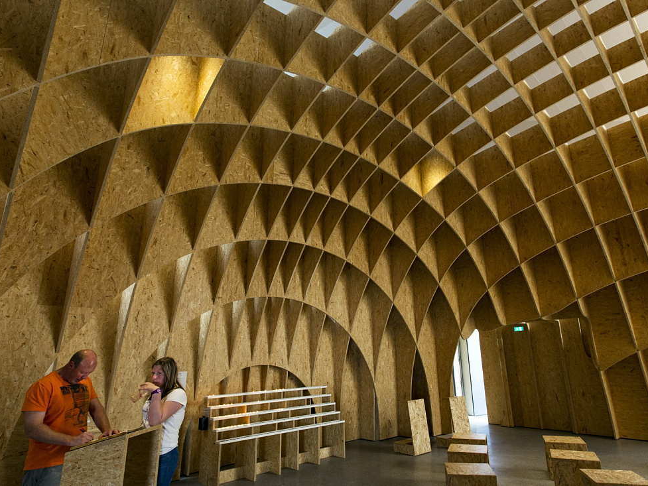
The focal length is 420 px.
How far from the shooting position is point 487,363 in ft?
73.5

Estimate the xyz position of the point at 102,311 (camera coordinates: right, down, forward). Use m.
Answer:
(-5.69, 1.75, 10.74)

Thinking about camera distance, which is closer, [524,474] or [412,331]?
[524,474]

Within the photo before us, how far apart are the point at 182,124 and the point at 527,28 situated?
8.42 metres

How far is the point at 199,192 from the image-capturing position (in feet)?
36.8

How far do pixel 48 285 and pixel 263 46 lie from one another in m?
7.02

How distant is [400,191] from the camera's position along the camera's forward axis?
1557 cm

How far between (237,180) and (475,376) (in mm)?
22449

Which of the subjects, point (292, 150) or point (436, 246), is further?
point (436, 246)

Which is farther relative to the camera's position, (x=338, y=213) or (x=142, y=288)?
(x=338, y=213)

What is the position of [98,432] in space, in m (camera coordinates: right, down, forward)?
(-4.66, 3.91, 8.63)

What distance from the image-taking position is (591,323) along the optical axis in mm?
17826

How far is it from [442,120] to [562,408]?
15264mm

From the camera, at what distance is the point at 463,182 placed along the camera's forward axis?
1545 centimetres

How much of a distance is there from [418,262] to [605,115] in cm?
853

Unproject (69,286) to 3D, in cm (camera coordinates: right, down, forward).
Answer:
(-562, 96, 922)

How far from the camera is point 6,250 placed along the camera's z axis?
7.54m

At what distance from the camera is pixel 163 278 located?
1195 cm

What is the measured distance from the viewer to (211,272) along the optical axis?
1287cm

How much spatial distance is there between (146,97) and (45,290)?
4838 mm

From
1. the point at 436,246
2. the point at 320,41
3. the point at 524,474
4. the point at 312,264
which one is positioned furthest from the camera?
the point at 436,246

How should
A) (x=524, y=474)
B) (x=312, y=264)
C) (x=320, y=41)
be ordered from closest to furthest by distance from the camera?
1. (x=320, y=41)
2. (x=524, y=474)
3. (x=312, y=264)

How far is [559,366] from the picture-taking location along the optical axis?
2014 centimetres
